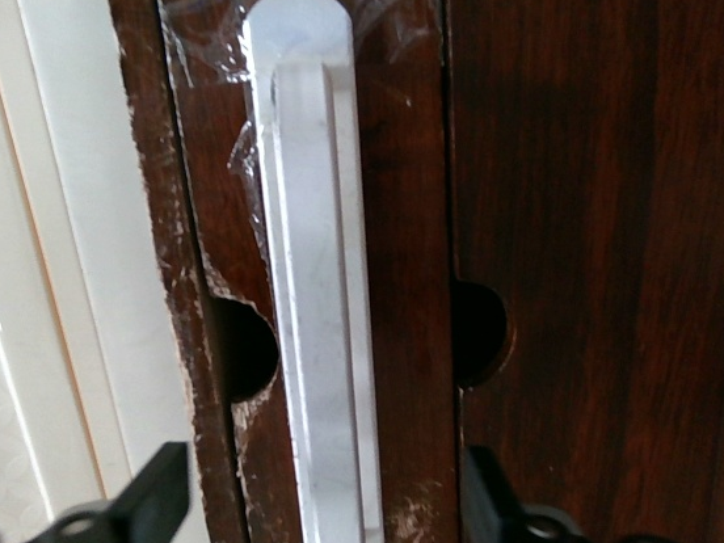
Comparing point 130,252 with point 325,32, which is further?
point 130,252

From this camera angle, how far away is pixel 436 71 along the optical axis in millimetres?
148

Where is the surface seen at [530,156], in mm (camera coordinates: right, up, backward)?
(54, 37, -162)

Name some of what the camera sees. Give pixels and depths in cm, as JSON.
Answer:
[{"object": "silvery bar handle", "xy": [316, 337], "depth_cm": 14.8}]

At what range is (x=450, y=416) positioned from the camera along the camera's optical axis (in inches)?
7.22

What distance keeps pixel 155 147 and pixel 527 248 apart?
122 mm

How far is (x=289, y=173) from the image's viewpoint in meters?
0.134

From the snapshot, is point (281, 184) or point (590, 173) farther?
point (590, 173)

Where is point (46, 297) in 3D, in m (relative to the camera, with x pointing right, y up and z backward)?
(-0.109, -0.009, -0.174)

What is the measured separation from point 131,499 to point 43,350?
0.093 metres

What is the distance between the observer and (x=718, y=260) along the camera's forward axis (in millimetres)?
179

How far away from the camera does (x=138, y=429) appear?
0.192 metres

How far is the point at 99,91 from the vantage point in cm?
15.4

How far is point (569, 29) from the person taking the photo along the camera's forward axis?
0.499 feet

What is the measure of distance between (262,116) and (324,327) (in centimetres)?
6.2

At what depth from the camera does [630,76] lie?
158 mm

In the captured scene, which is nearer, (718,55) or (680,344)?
(718,55)

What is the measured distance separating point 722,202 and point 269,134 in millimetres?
153
